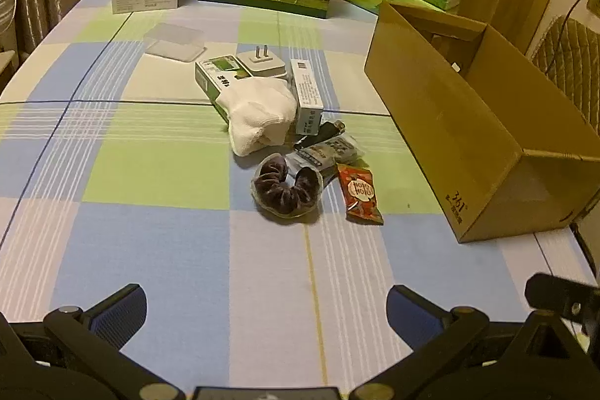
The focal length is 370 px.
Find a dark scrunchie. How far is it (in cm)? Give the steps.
Location: (286, 199)
Endpoints: (258, 176), (316, 200)
Apparent size = √((316 − 258)² + (200 − 176)²) = 63 px
Physical size ≈ 5.5 cm
Distance = focal length × physical size / apparent size = 370 × 5.5 / 63 = 32.3 cm
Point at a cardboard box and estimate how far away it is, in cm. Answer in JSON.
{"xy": [508, 157], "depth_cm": 26.3}
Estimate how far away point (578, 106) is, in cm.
65.3
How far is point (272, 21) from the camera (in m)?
0.629
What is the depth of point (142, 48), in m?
0.515
